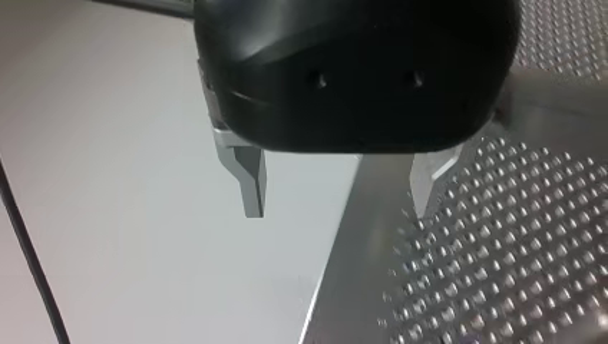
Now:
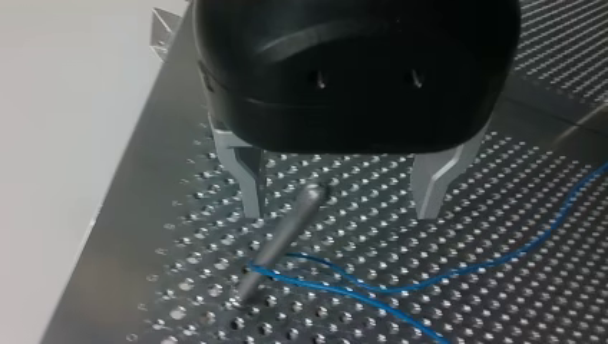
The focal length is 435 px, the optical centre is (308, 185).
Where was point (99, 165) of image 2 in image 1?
[317, 236]
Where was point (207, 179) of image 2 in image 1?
[419, 250]
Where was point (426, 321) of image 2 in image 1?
out of view
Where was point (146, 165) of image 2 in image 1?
[359, 235]
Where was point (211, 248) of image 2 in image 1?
[431, 325]
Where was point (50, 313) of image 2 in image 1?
out of view
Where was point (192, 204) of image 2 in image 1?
[408, 275]
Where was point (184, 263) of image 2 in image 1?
[405, 340]
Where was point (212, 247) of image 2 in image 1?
[432, 324]
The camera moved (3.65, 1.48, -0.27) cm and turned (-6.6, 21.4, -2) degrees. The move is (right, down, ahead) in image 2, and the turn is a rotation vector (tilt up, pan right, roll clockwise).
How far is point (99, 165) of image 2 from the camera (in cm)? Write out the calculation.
Match in image 1: (317, 236)
Lens distortion: small
Without the rotation = (317, 236) rotated by (6.6, -21.4, 2) degrees = (147, 184)
Disparity in x = 147 - 99 = 48 px
Pixels from centre = 147 - 308 = -161 px
Depth = (focal length * move right - pixels from centre * move ahead) / disparity = (435 * 3.65 - (-161) * (-0.27)) / 48 = (1587.75 - 43.47) / 48 = 1544.28 / 48 = 32.2 cm
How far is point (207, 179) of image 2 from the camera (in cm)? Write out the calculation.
Match in image 1: (419, 250)
Lens distortion: small
Without the rotation = (419, 250) rotated by (6.6, -21.4, 2) degrees = (252, 199)
Disparity in x = 252 - 207 = 45 px
Pixels from centre = 252 - 308 = -56 px
Depth = (focal length * move right - pixels from centre * move ahead) / disparity = (435 * 3.65 - (-56) * (-0.27)) / 45 = (1587.75 - 15.12) / 45 = 1572.63 / 45 = 34.9 cm
